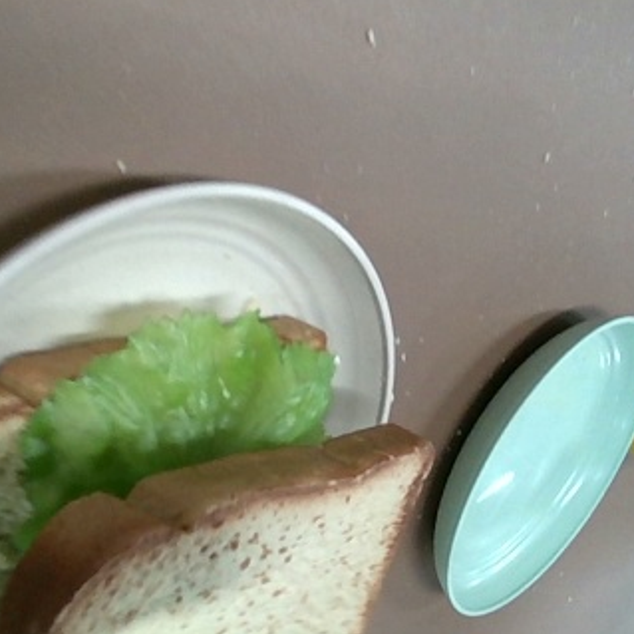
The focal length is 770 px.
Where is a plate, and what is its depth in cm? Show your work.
Position in the image: (545, 450)
Edges: (453, 602), (625, 316)
Size in the image = √((625 − 453)² + (602 − 316)²) = 334 px
True size ≈ 19.1 cm
Depth = focal length × true size / size in the image = 770 × 19.1 / 334 = 44.0 cm
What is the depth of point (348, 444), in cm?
22.6
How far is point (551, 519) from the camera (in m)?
0.53
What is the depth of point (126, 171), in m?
0.21
